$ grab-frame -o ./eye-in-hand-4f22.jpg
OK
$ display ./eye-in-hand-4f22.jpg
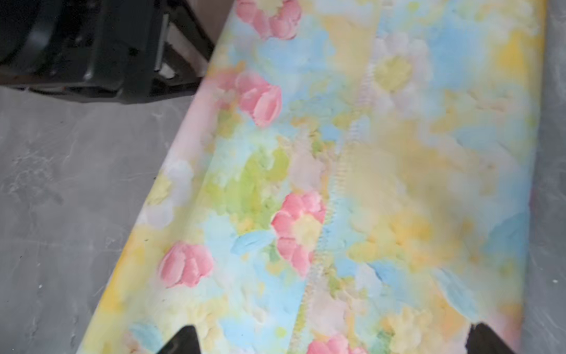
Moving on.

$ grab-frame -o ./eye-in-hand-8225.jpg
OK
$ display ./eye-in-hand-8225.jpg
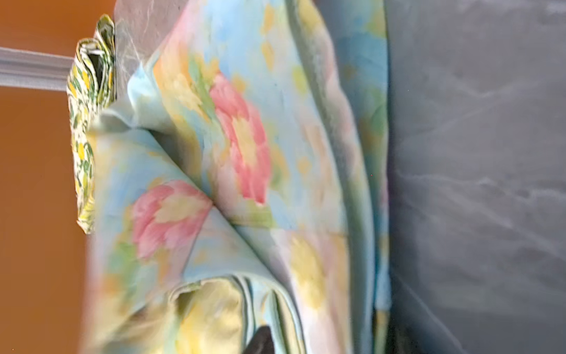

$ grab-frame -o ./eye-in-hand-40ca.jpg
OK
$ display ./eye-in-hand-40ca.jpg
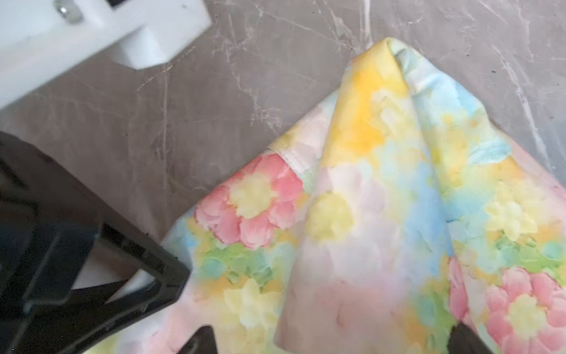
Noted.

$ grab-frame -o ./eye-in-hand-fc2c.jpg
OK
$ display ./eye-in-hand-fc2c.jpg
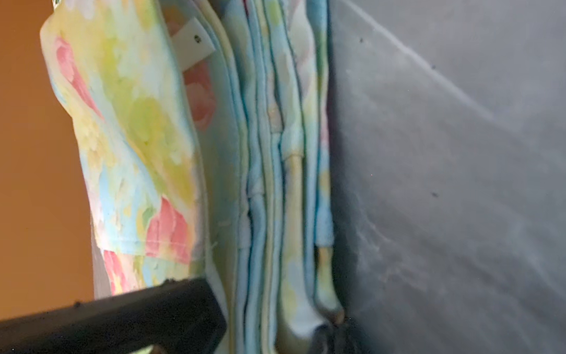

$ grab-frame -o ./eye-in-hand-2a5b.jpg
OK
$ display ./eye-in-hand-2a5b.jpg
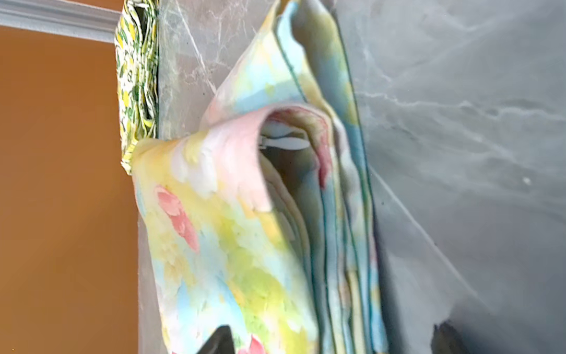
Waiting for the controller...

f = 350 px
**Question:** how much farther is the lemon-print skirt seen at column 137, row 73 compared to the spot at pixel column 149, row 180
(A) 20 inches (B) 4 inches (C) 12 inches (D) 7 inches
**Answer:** C

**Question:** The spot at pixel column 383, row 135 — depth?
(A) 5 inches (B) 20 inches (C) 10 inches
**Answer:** A

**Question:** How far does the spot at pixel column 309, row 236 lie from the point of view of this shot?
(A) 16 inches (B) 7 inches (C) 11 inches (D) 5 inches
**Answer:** D

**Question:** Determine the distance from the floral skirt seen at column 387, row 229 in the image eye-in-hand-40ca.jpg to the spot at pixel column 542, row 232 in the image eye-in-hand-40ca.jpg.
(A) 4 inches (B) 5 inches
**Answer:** A

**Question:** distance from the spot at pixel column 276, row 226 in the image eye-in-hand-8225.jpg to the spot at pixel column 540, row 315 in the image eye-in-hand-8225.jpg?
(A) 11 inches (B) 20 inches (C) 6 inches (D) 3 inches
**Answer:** D

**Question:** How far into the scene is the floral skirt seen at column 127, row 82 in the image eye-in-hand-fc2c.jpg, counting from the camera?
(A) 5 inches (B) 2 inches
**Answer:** A

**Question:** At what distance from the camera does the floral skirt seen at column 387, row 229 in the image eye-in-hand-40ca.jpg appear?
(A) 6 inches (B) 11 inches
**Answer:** A

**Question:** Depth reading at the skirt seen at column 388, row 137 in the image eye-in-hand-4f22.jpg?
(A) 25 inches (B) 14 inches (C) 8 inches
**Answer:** C

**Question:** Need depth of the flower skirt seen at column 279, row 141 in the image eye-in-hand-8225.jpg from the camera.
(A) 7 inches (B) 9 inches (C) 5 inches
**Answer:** C

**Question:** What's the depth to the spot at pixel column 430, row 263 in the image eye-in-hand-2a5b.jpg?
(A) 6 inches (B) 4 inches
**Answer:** B

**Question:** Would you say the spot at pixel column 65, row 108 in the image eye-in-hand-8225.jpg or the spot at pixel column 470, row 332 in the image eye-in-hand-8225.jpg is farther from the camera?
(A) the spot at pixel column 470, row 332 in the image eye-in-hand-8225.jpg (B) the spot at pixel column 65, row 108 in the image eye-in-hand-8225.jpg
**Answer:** B

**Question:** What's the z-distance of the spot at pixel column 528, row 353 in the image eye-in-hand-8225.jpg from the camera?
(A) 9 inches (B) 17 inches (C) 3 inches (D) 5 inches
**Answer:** C

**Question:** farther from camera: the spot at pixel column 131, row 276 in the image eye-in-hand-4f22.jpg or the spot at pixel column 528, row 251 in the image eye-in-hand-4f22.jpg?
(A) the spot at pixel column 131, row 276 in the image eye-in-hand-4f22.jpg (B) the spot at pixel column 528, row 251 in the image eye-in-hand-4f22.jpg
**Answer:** A

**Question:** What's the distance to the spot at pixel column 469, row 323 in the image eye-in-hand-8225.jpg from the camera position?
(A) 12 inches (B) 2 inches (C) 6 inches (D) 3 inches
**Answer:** D

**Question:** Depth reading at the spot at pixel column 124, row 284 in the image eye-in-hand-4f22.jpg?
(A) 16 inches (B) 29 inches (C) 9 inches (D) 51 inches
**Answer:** C

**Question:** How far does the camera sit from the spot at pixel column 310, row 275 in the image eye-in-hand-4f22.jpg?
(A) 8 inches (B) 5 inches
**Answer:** A

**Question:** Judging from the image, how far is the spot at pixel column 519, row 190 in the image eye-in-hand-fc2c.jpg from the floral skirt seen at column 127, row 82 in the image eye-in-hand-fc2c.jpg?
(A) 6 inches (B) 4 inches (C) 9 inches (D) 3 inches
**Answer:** B

